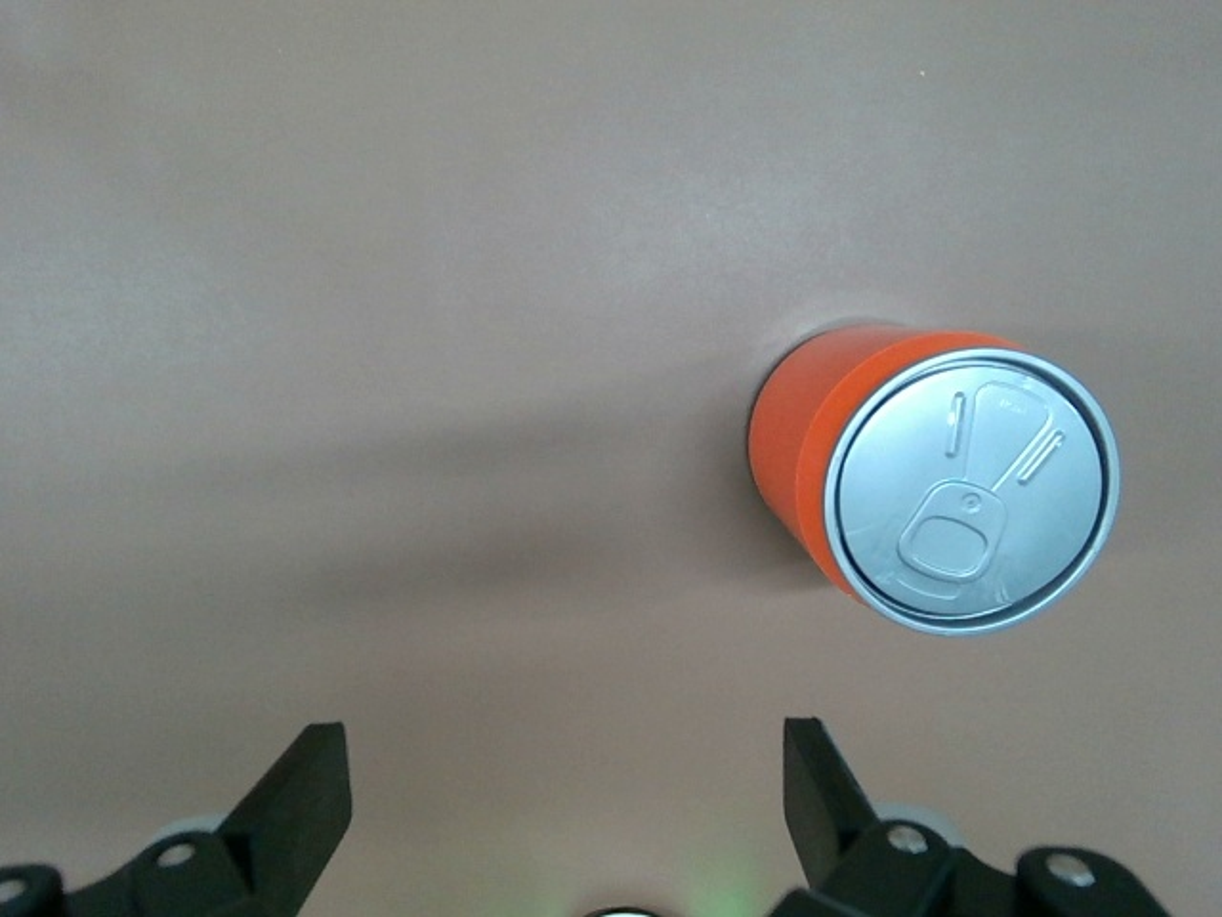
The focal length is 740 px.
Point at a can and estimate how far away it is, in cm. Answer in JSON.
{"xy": [940, 467], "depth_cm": 41.4}
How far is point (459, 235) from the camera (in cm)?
59.0
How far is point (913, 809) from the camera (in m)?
0.684
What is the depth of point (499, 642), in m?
0.664
